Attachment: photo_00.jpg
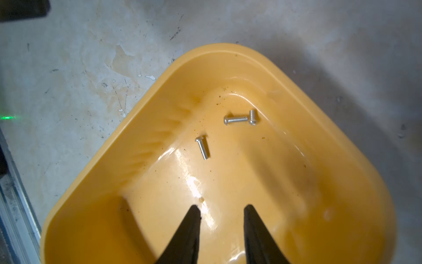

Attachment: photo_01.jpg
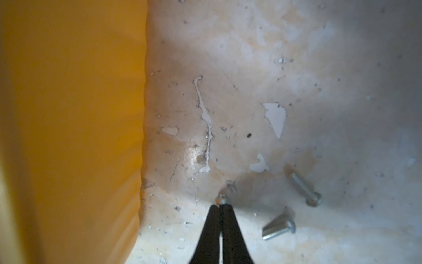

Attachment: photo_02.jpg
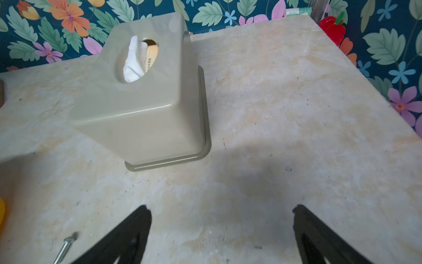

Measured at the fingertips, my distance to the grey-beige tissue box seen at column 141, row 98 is 5 in.
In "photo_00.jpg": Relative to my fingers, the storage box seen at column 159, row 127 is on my left.
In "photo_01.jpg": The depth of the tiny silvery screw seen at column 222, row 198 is 4 in.
